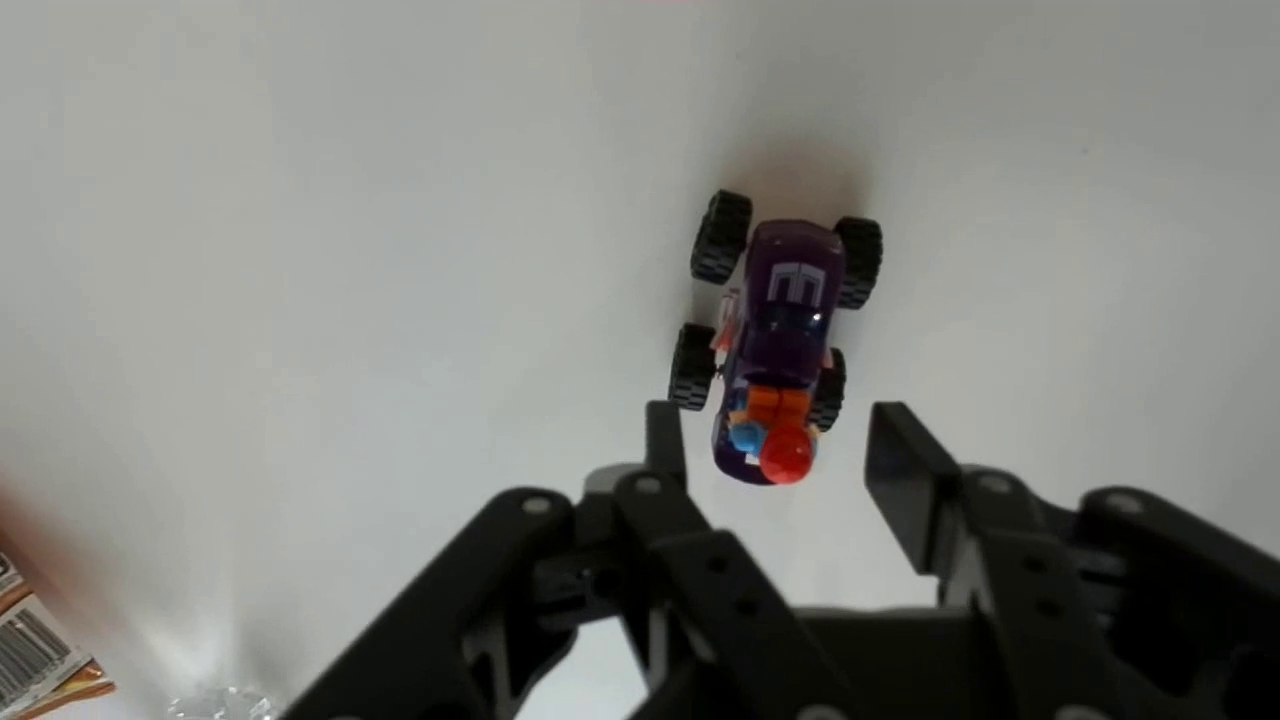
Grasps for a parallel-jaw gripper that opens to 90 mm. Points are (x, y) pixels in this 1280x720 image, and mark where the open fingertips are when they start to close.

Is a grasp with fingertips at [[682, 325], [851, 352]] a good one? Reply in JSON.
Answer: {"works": true}

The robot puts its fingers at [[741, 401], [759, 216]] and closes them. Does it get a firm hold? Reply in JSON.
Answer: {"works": false, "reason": "too_narrow"}

